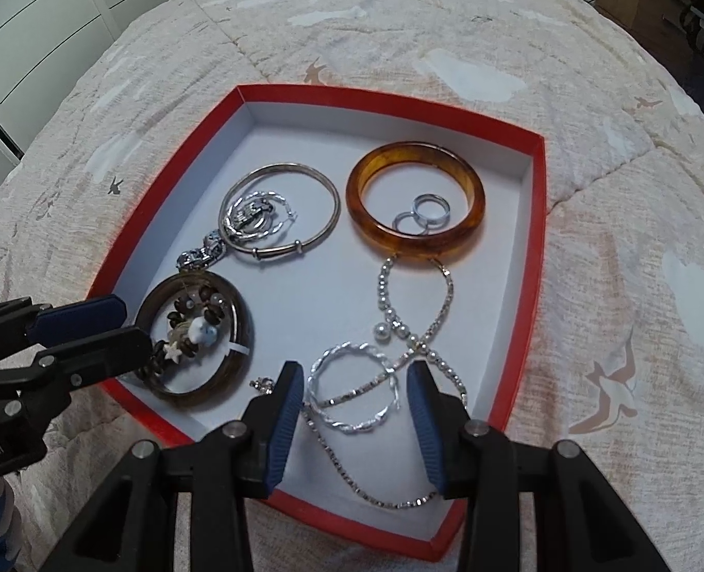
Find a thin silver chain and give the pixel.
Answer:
(354, 484)

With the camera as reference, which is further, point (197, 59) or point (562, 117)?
point (197, 59)

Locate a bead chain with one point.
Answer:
(384, 301)

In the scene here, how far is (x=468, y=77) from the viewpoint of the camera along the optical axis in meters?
0.21

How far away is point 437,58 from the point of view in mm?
226

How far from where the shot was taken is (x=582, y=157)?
6.48 inches

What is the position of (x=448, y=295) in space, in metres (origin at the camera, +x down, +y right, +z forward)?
(0.004, 0.046, 0.146)

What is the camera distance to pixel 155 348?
0.14m

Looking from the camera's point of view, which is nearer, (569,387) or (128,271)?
(569,387)

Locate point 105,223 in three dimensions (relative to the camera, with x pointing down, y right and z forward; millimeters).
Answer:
(-51, -201, 197)

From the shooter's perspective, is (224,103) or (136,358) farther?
(224,103)

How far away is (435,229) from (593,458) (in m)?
0.14

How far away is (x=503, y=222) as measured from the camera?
15.6 centimetres

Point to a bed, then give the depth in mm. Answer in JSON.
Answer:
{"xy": [618, 227], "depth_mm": 137}

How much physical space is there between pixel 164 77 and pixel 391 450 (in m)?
0.48

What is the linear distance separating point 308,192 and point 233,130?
0.09 metres

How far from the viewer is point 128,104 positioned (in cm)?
29.3

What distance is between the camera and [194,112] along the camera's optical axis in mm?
239

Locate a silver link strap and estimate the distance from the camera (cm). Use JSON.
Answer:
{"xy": [200, 254], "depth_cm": 16.7}

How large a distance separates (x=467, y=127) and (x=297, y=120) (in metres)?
0.11

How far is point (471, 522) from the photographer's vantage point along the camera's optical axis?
0.05 m
